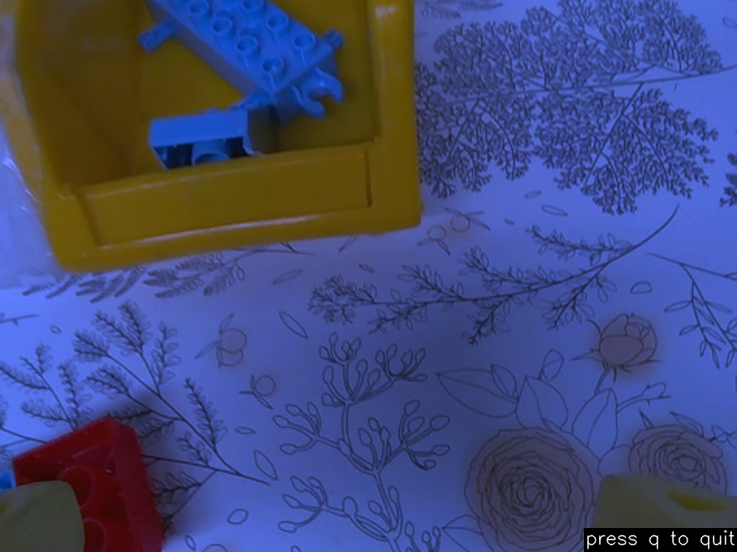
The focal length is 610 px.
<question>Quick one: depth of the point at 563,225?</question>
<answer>0.216 m.</answer>
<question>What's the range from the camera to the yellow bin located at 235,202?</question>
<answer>0.187 m.</answer>
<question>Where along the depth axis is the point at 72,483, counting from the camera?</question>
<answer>0.171 m.</answer>
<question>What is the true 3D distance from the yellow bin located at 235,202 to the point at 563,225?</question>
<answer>0.114 m.</answer>
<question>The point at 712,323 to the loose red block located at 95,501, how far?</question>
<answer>0.196 m.</answer>
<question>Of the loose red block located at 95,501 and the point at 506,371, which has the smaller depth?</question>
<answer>The loose red block located at 95,501.</answer>
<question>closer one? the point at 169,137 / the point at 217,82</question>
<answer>The point at 169,137.</answer>
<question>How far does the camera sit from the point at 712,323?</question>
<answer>0.197 m.</answer>
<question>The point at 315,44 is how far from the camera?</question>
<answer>0.229 m.</answer>
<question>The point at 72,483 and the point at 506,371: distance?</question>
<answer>0.136 m.</answer>
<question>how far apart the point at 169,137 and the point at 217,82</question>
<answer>0.081 m.</answer>
